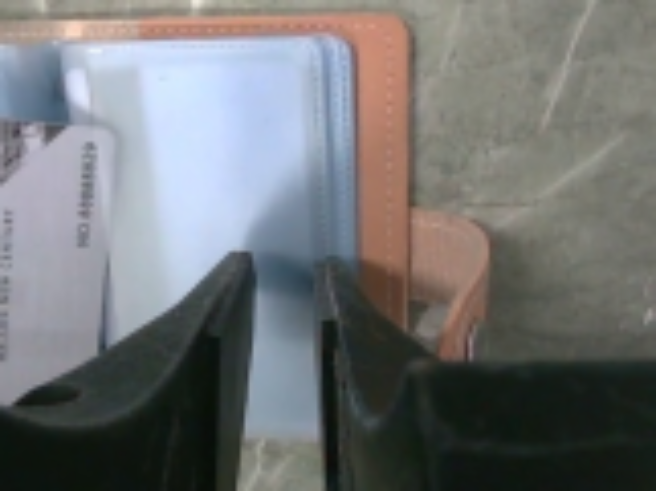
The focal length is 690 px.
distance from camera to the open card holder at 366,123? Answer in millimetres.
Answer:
140
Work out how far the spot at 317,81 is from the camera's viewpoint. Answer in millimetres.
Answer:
135
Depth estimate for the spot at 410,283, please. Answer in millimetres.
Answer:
151
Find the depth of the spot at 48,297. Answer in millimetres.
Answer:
160
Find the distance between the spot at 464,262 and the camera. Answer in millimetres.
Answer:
148
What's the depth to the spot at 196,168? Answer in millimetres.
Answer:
147
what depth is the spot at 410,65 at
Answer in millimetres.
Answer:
138
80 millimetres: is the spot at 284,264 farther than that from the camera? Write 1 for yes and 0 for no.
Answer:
1
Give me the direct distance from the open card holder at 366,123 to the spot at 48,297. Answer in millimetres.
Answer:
85
